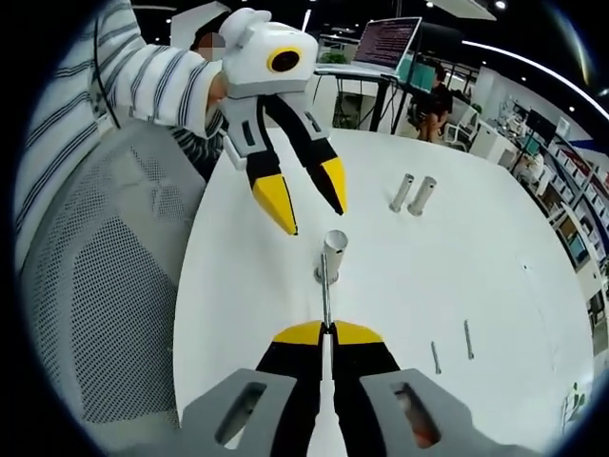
distance camera to pixel (272, 156) (centimetres) = 14.2
pixel (459, 202) camera range (centimetres) = 34.0
pixel (437, 199) distance from pixel (363, 307) (centimetres) = 26.7
pixel (363, 307)/pixel (304, 226) closer to camera = pixel (363, 307)
camera range to pixel (431, 259) (centimetres) = 23.9
